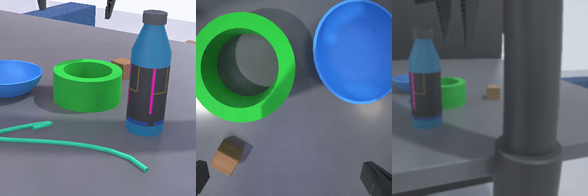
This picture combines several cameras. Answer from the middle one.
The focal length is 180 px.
[request] Based on the wrist camera, what up or down move of the end effector aligns it with the bowl at pixel (359, 51)?
[reply] Up 85 millimetres.
[request] I need to line up with the bowl at pixel (359, 51). How far sideways?
[reply] Right 91 millimetres.
[request] What left-right and up-down translation of the end effector aligns it with the roll of tape at pixel (211, 80), leaving depth alone?
[reply] Left 80 millimetres and up 51 millimetres.
[request] Quick one: is the block at pixel (226, 157) leftward of the tool tip? Return a boolean.
[reply] True
[request] Camera distance of the block at pixel (226, 157)?
[reply] 204 millimetres.
[request] What forward advance puts the fingertips level with the bowl at pixel (359, 51)?
[reply] 113 millimetres.
[request] From where this photo was taken, how far away is the roll of tape at pixel (211, 80)?
[reply] 183 millimetres.
